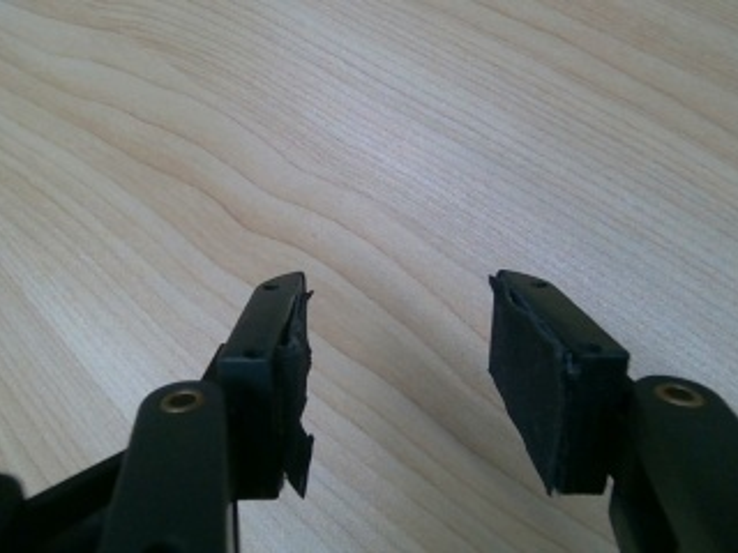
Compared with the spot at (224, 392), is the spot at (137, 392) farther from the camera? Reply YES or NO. YES
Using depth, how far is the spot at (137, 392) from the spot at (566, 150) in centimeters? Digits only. 15.7
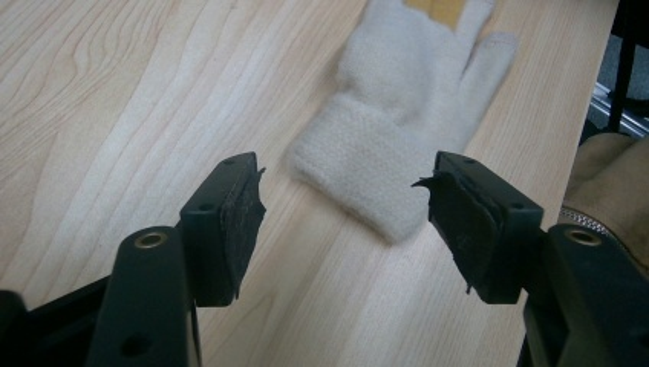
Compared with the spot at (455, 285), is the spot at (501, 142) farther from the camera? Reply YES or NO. YES
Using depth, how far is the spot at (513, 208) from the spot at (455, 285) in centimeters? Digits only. 11.8
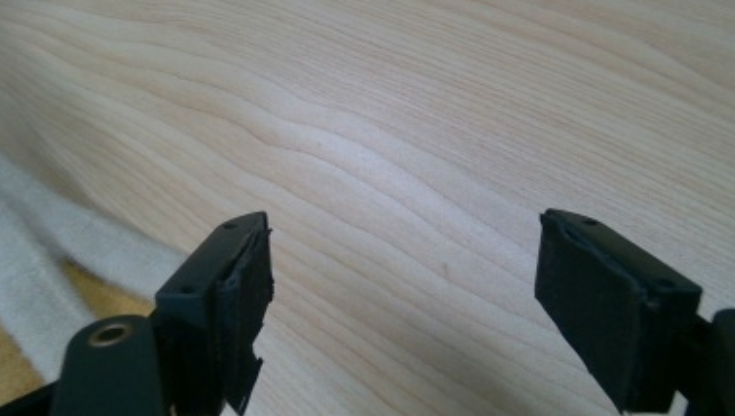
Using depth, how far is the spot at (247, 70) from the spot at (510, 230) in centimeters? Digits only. 14.5
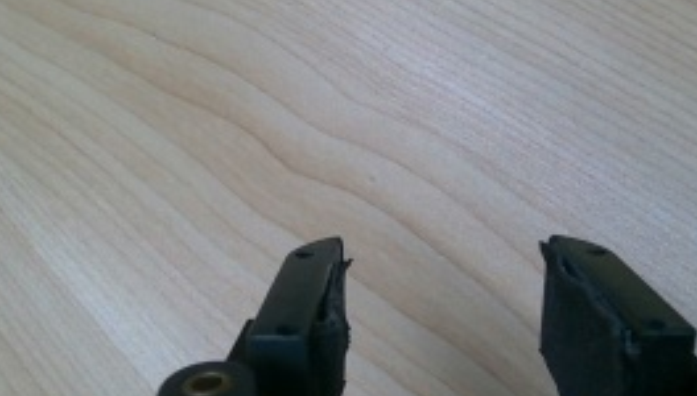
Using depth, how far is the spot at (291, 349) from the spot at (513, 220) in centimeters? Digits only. 9.4
